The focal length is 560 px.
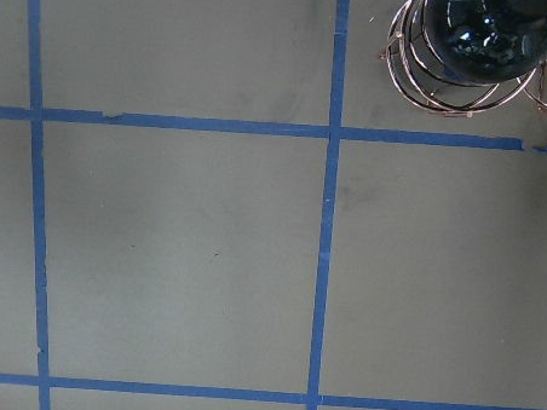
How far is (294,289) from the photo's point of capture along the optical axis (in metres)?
0.48

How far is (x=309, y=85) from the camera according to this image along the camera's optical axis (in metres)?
0.45

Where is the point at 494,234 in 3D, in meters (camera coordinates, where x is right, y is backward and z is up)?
(0.185, -0.459, -0.024)

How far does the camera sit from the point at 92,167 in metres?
0.48

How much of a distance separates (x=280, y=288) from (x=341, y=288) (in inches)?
2.10

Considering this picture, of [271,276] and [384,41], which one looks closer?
[384,41]

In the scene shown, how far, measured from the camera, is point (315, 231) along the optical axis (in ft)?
1.54

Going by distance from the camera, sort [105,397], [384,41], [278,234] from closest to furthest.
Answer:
[384,41], [278,234], [105,397]

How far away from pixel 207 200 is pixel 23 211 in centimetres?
15.7

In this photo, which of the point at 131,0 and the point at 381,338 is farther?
the point at 381,338

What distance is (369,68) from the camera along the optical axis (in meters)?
0.45

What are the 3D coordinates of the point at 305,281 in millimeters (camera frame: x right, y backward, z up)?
(28, -478, -66)

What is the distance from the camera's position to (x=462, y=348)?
47.8cm

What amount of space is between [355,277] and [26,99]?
308 millimetres

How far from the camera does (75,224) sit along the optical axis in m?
0.48

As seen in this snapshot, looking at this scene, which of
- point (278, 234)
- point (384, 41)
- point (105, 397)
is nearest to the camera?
point (384, 41)

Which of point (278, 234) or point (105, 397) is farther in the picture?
point (105, 397)

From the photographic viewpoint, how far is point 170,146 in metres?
0.47

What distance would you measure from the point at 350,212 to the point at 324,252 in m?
0.04

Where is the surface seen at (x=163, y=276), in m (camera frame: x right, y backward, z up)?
(-0.094, -0.487, -0.062)

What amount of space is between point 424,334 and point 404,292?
0.04m

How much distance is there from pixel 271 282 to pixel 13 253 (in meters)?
0.22

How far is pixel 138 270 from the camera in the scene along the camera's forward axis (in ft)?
1.60
